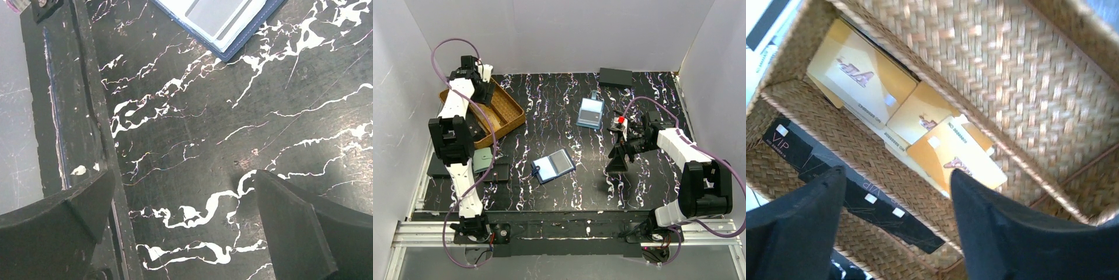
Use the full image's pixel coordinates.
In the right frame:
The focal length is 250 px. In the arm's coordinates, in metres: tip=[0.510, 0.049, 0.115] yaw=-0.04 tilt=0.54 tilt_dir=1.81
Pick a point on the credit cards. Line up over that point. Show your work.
Credit cards: at (862, 81)
Spot straight below the gripper: (912, 129)
Error right in the image ≈ -0.045 m
Error up in the image ≈ 0.041 m
Image right, in the arm's axes = (cos(yaw), sin(yaw)) = (cos(-0.04), sin(-0.04)) = (0.999, -0.040)
Image up, in the arm's axes = (-sin(yaw), cos(yaw)) = (0.040, 0.999)
Move = error right × image right + error up × image up = -0.045 × (0.999, -0.040) + 0.041 × (0.040, 0.999) = (-0.043, 0.043) m
New position = tip + move = (0.510, 0.049) + (-0.043, 0.043) = (0.467, 0.092) m
Distance to move = √((-0.043)² + 0.043²) = 0.061 m
Lined up before the move (within 0.02 m)? 0.061 ≥ 0.02, so no
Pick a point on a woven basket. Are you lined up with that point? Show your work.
Woven basket: at (1020, 76)
Spot straight below the gripper: (912, 129)
Error right in the image ≈ 0.086 m
Error up in the image ≈ 0.048 m
Image right, in the arm's axes = (cos(yaw), sin(yaw)) = (cos(-0.04), sin(-0.04)) = (0.999, -0.040)
Image up, in the arm's axes = (-sin(yaw), cos(yaw)) = (0.040, 0.999)
Move = error right × image right + error up × image up = 0.086 × (0.999, -0.040) + 0.048 × (0.040, 0.999) = (0.088, 0.045) m
New position = tip + move = (0.510, 0.049) + (0.088, 0.045) = (0.598, 0.094) m
Distance to move = √(0.088² + 0.045²) = 0.099 m
Lined up (within 0.02 m)? 0.099 ≥ 0.02, so no
